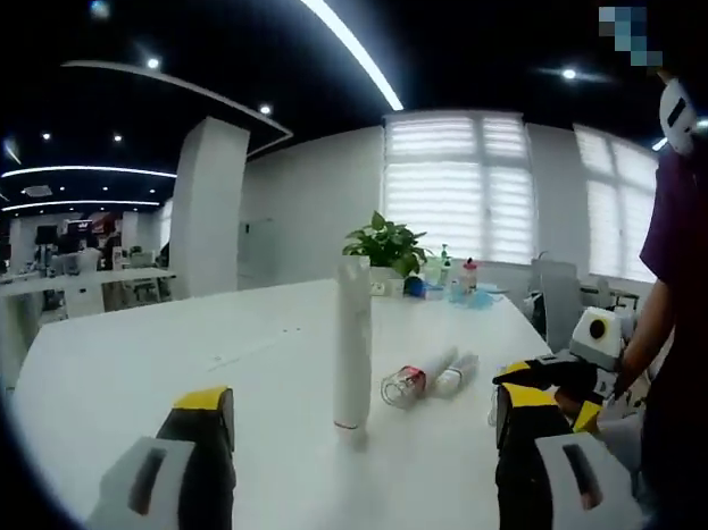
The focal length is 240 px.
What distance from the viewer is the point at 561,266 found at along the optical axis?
1.413 meters

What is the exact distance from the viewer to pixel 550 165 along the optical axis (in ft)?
5.855

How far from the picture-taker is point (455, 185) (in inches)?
91.63

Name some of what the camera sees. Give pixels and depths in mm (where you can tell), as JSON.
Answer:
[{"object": "white counter", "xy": [124, 367]}, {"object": "potted plant", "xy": [385, 244], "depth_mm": 1047}]

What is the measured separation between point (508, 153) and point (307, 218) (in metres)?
2.578

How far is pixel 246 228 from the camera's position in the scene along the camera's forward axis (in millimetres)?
3536

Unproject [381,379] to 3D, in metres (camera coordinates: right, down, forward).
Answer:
(0.040, 0.172, 0.331)

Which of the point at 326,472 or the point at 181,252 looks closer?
the point at 326,472

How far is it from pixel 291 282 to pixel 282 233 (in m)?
0.690

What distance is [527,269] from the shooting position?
78.52 inches

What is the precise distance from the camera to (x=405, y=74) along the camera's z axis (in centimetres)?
189.7

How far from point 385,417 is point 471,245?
2.387 metres

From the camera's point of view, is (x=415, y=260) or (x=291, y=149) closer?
(x=415, y=260)

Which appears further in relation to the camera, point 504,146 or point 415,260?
point 504,146

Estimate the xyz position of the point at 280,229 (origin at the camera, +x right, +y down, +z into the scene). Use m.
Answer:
(-1.034, -0.499, 3.244)

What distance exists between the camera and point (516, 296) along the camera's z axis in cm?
204.1

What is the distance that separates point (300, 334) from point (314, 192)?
9.029ft

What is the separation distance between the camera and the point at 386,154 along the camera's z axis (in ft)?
8.621
